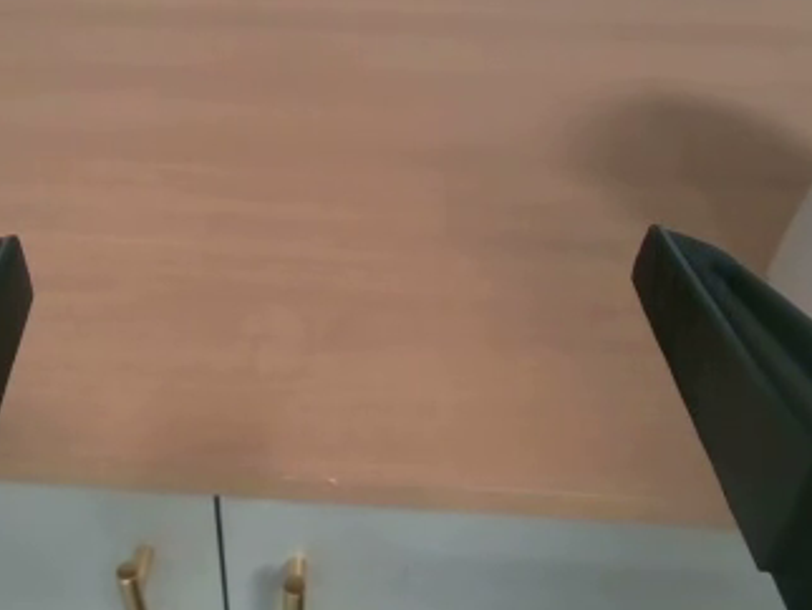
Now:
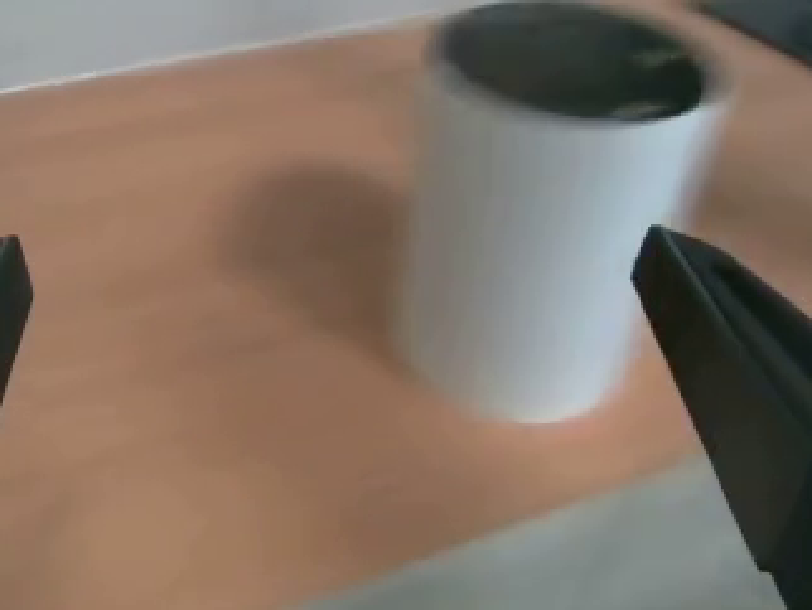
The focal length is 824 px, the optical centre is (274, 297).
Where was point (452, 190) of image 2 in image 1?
out of view
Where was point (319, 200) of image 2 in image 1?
[696, 129]
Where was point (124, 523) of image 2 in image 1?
[406, 374]
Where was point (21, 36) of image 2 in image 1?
out of view
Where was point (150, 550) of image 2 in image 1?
[428, 407]
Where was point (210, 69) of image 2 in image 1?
out of view
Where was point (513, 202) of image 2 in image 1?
out of view
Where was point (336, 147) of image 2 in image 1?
[728, 84]
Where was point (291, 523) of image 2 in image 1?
[596, 431]
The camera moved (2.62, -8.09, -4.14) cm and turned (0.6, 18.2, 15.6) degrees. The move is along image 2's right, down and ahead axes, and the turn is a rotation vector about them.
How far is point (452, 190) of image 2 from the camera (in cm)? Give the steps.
In image 1: out of view, so can't triangulate
Estimated depth ≈ 44.3 cm
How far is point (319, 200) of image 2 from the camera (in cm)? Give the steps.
In image 1: (696, 129)
Lens distortion: small
Corrected for the turn = (696, 129) rotated by (-0.6, -18.2, -15.6) degrees = (354, 89)
Parallax in y = 89 - 200 = -111 px
Pixels from centre = 89 - 297 = -208 px
Depth = (focal length * move down - pixels from centre * move ahead) / parallax = (824 * (-8.09) - (-208) * (-4.14)) / (-111) = (-6666.16 - 861.12) / (-111) = -7527.28 / (-111) = 67.8 cm
